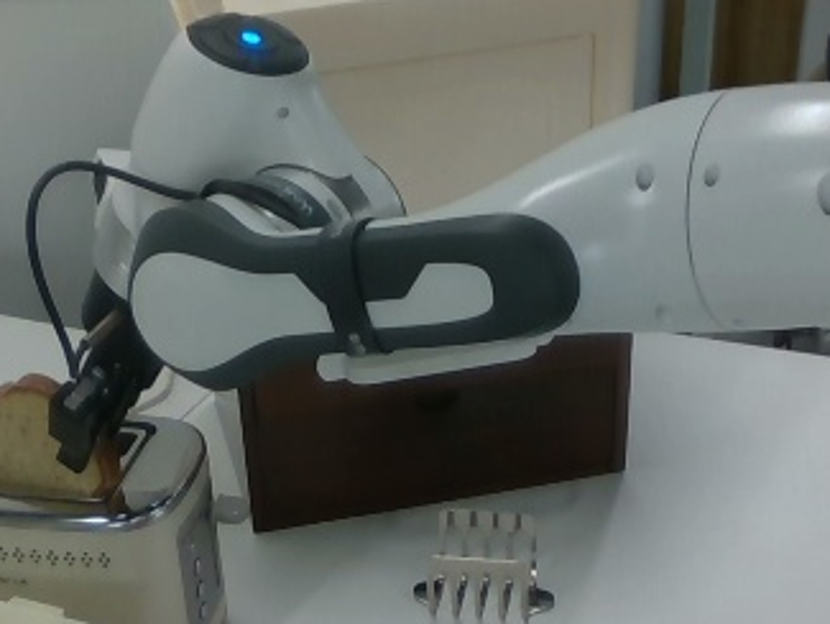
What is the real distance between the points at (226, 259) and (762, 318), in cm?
26.1
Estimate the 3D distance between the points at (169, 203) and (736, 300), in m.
0.347
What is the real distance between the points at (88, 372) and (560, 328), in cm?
38.5
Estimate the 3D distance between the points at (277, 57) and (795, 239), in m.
0.320
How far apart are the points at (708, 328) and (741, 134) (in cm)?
9.4
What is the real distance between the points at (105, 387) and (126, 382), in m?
0.020
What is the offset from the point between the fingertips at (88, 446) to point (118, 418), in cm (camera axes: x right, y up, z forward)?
2.2, 2.0, -0.3
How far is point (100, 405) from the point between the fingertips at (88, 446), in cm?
7.2
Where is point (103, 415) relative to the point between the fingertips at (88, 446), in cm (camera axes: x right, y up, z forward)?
1.8, 1.9, -6.8
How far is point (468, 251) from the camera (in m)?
0.717
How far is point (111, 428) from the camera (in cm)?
112.5
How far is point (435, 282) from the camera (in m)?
0.729
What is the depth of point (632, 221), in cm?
69.6
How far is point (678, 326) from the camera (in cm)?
72.5
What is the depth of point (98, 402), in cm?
105.4
